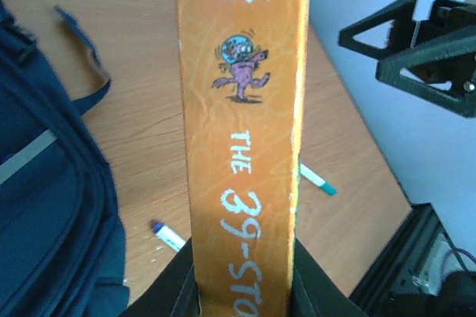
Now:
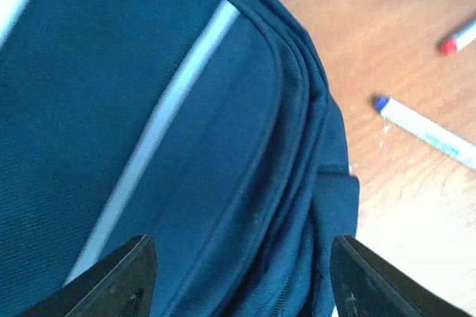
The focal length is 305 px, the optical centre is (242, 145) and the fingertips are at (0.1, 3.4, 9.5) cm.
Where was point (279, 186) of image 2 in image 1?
[56, 296]
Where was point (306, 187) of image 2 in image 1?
[83, 296]
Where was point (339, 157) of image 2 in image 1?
[116, 271]
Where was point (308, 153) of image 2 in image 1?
[91, 265]
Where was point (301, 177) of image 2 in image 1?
[79, 288]
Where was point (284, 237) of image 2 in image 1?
out of view
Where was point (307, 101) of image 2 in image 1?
[99, 220]
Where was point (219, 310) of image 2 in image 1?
out of view
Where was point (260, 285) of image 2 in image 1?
out of view
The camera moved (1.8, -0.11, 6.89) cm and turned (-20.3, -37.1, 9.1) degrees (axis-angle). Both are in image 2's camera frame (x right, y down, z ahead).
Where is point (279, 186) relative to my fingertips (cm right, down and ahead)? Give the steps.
In image 1: (56, 296)
Lens distortion: small, but there's too little parallax to triangulate reliably
Depth ≈ 17.7 cm
Right of the camera = (x − centre x) × depth ÷ focal length = (279 − 242) × 17.7 ÷ 305 = 2.1 cm
Down from the camera = (y − centre y) × depth ÷ focal length = (186 − 145) × 17.7 ÷ 305 = 2.4 cm
From the fingertips = (right, down, depth) − fingertips = (2.1, 2.4, 17.7) − (0.1, 3.4, 9.5) = (2.0, -1.0, 8.2) cm
Between the fingers? no
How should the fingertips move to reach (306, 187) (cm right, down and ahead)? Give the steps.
In image 1: (83, 296)
Lens distortion: too large to triangulate
Depth ≈ 17.8 cm
Right of the camera = (x − centre x) × depth ÷ focal length = (306 − 242) × 17.8 ÷ 305 = 3.7 cm
Down from the camera = (y − centre y) × depth ÷ focal length = (187 − 145) × 17.8 ÷ 305 = 2.5 cm
From the fingertips = (right, down, depth) − fingertips = (3.7, 2.5, 17.8) − (0.1, 3.4, 9.5) = (3.6, -0.9, 8.3) cm
Between the fingers? no
